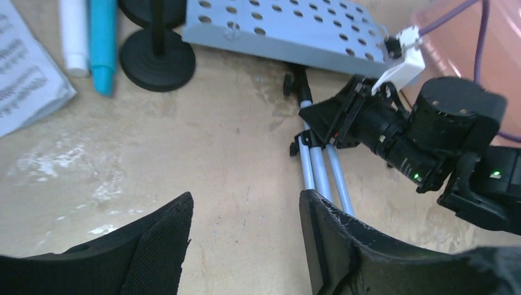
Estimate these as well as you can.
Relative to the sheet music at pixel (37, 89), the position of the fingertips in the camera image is lower.
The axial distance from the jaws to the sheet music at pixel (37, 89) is 19.4 centimeters.
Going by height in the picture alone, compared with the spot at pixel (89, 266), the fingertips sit higher.
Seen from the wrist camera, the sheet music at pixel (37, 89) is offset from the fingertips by 27.6 centimeters left.
